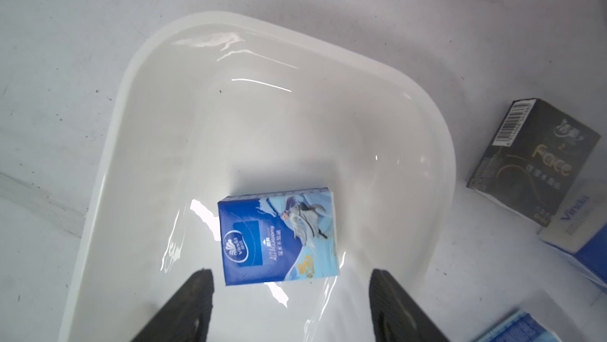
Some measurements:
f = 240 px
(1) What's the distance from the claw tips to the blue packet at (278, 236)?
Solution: The gap is 4.8 cm.
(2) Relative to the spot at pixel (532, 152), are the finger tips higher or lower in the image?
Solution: The finger tips are lower in the image.
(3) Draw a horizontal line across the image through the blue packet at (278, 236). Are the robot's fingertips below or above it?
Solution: The robot's fingertips appear below the blue packet at (278, 236) in the image.
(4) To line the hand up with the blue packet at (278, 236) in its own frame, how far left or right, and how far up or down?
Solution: It's 0.9 cm left and 2.0 cm down.
